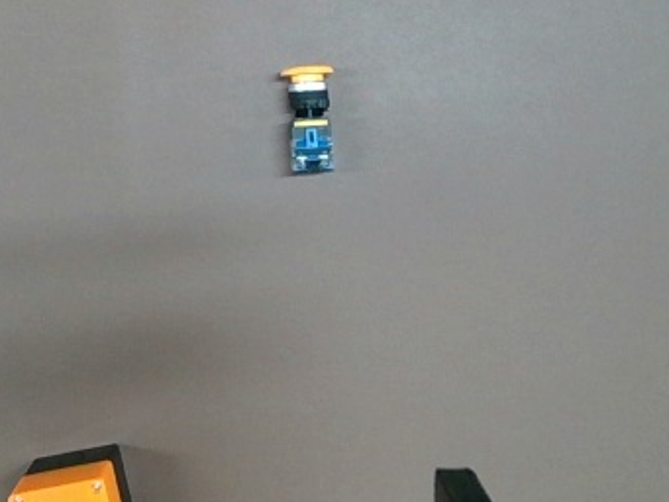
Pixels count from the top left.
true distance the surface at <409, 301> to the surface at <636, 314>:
0.18 metres.
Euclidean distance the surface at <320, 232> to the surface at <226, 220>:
0.07 metres.
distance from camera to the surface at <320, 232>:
0.59 metres.
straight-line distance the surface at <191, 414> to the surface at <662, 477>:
0.38 metres.
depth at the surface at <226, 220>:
0.58 metres.
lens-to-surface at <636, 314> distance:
0.62 metres.
